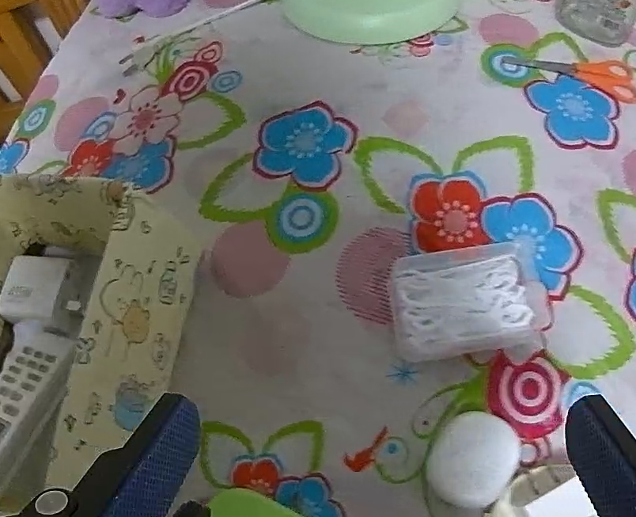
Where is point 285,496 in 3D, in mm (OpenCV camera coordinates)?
(-21, 134, 253)

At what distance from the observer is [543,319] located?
0.905ft

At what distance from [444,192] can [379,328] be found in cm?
10.6

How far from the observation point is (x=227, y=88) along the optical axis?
0.398m

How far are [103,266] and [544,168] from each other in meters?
0.296

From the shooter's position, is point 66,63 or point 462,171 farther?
point 66,63

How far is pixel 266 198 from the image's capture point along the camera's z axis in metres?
0.340

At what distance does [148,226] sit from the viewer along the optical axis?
24.0cm

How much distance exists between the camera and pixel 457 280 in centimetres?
27.6

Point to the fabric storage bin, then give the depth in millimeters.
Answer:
[141, 311], 239 millimeters

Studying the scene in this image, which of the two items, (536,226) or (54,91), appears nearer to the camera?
(536,226)

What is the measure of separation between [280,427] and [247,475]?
3.5cm

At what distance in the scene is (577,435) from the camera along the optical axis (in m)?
0.098

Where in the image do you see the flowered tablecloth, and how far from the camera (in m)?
[307,279], 0.309 m

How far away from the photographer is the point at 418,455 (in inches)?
9.96

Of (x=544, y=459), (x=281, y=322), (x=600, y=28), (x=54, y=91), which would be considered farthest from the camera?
(x=54, y=91)

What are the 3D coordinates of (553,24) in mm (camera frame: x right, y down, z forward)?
(223, -232, 397)

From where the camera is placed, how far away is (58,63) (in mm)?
463

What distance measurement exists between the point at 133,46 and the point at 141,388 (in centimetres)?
36.7
